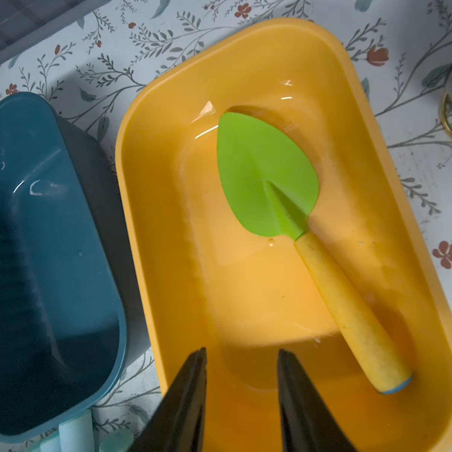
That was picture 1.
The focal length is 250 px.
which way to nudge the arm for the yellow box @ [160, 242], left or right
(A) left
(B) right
(A) left
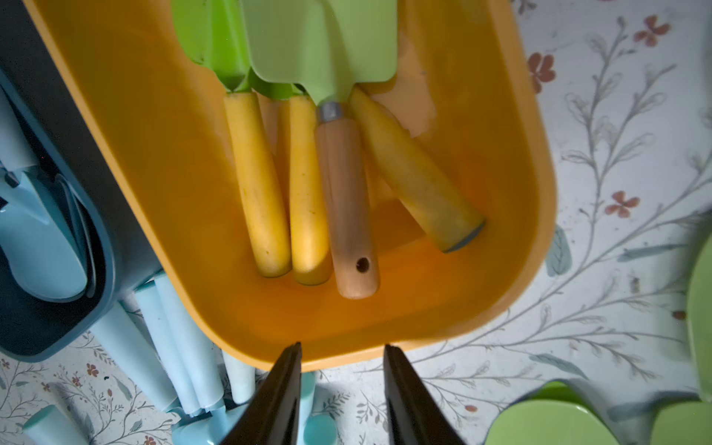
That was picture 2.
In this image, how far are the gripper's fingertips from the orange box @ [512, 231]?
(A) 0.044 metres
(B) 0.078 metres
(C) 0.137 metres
(B) 0.078 metres
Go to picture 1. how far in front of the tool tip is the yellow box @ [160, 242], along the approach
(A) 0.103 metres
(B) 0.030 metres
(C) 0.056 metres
(A) 0.103 metres
